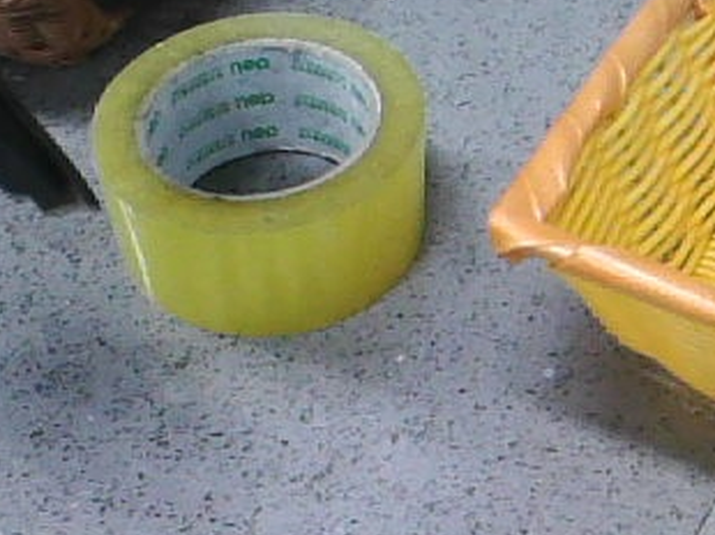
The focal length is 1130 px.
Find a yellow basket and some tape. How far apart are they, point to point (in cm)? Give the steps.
Yellow basket: at (690, 190), depth ~ 35.7 cm
Tape: at (284, 259), depth ~ 35.6 cm
Difference across the image ~ 12.9 cm
Depth difference = 35.7 - 35.6 = 0.1 cm
Total distance = sqrt(difference across the image**2 + depth difference**2) = sqrt(12.9**2 + 0.1**2) = 12.9 cm
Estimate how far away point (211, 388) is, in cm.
37.3
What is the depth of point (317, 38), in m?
0.399
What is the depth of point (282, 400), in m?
0.367
